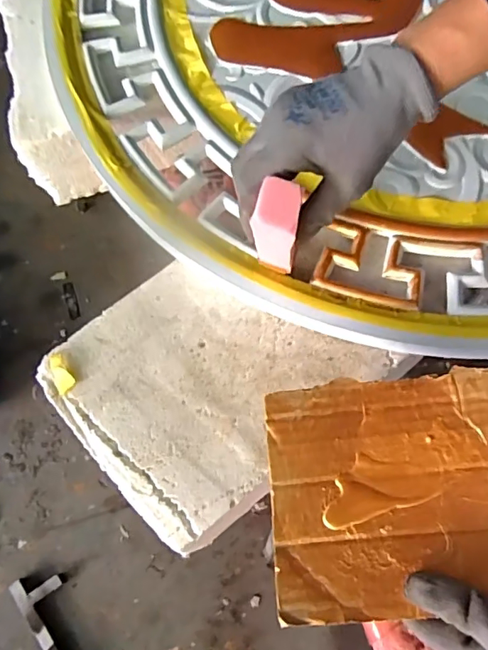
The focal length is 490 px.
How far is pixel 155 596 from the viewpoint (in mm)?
1135

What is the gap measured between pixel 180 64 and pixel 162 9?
72mm

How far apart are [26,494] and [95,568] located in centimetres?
27.1

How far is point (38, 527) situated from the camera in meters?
1.244

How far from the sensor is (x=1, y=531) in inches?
49.36

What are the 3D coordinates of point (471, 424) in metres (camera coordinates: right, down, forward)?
(0.151, 0.068, 0.302)

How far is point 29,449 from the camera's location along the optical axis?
1.338 m

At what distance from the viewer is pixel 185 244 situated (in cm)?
44.1

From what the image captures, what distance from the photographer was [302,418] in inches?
12.84

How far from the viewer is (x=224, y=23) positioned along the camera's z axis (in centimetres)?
55.2

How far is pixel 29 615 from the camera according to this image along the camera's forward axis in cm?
114.0

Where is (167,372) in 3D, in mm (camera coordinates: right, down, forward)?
(-62, 44, 416)

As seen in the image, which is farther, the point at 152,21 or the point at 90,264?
the point at 90,264

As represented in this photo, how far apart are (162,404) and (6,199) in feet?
4.849

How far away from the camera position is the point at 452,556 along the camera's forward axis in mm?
272

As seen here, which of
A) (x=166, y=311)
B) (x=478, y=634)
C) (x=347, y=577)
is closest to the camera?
(x=478, y=634)

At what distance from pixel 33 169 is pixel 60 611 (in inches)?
41.30

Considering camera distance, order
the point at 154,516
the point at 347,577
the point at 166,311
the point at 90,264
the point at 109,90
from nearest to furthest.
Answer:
the point at 347,577 → the point at 154,516 → the point at 166,311 → the point at 109,90 → the point at 90,264

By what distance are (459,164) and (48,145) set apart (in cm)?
40.0

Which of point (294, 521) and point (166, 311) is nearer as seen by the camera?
point (294, 521)

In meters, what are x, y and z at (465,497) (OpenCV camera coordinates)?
(0.142, 0.111, 0.286)

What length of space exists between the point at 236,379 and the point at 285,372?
0.042 meters
